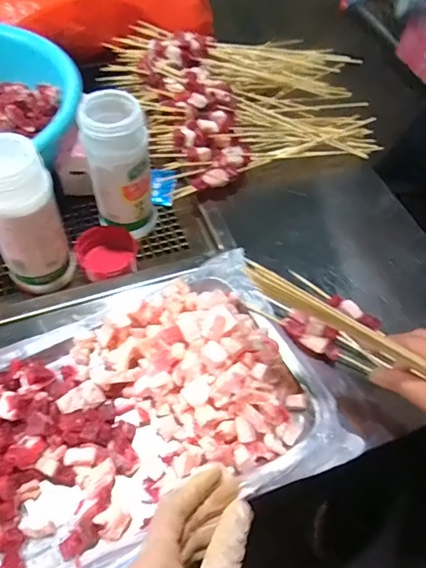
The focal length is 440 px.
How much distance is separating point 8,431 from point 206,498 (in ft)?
0.546

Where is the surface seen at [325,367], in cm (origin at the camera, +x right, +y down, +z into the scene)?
(11.0, 8.1, 42.8)

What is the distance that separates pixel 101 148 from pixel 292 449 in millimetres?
321

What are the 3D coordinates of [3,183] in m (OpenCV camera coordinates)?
(-0.172, -0.082, 0.360)

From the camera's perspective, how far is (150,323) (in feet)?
1.356

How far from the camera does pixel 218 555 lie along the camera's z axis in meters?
0.247

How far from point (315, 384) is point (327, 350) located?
0.038m

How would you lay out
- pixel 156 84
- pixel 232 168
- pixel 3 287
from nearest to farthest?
pixel 3 287 < pixel 232 168 < pixel 156 84

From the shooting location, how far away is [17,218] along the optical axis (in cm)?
38.2

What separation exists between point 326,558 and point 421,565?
30.8cm

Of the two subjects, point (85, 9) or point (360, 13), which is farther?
point (360, 13)

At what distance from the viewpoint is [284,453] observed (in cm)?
36.3

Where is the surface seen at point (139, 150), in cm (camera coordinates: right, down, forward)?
(-7.2, -13.0, 42.8)

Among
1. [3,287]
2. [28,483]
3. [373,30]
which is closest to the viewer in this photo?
[28,483]

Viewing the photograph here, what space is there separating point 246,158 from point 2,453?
40.2 cm

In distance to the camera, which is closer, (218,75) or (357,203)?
(357,203)

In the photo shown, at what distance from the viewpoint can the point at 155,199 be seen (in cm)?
55.8

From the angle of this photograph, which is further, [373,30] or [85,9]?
[373,30]

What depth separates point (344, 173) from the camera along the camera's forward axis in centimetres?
57.8

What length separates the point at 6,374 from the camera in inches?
14.85

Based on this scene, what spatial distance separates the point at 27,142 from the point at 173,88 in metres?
0.262

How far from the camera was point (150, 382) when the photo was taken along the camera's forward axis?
37.8 cm

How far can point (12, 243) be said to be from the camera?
1.319ft
